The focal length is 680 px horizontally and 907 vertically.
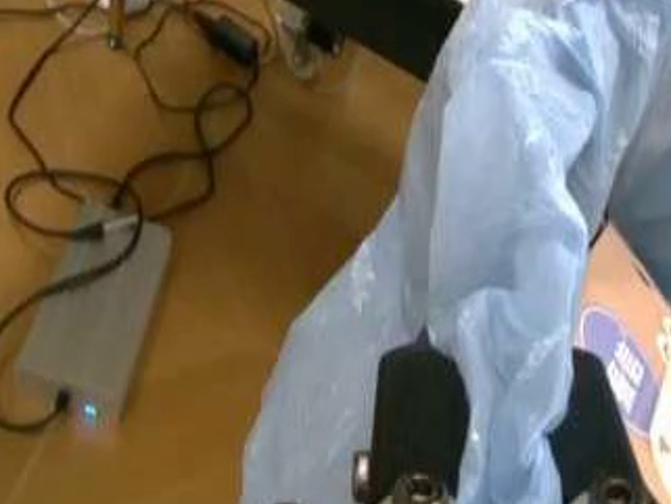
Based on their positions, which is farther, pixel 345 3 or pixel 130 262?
pixel 130 262

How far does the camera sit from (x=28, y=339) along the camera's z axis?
38.45 inches

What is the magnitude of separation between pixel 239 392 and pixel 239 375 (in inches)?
0.97

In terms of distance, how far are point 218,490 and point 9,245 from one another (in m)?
0.428

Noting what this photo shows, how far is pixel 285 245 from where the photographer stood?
1.235m

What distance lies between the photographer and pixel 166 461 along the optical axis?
97.9 cm

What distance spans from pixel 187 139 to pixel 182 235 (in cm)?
17.3

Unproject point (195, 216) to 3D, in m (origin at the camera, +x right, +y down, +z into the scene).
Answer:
(-0.234, -0.043, 1.218)

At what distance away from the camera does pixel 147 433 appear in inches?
39.06

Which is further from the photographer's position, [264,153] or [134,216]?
[264,153]

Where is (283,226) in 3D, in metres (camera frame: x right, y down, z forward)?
(-0.088, -0.032, 1.256)

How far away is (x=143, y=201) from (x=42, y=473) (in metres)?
0.395

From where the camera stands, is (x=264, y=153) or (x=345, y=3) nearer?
(x=345, y=3)

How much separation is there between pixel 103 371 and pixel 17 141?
0.387 meters

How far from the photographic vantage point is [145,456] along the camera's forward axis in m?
0.974

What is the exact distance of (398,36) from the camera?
0.304 m

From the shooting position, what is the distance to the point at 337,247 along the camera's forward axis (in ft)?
4.144

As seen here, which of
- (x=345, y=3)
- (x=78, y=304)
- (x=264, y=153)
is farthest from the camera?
(x=264, y=153)

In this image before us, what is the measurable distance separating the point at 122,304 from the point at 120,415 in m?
0.125

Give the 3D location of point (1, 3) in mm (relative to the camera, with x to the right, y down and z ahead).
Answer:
(-596, -332, 1348)

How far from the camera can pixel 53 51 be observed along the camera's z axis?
1.324 m

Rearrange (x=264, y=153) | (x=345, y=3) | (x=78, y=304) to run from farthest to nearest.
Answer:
1. (x=264, y=153)
2. (x=78, y=304)
3. (x=345, y=3)

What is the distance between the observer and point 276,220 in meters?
1.261
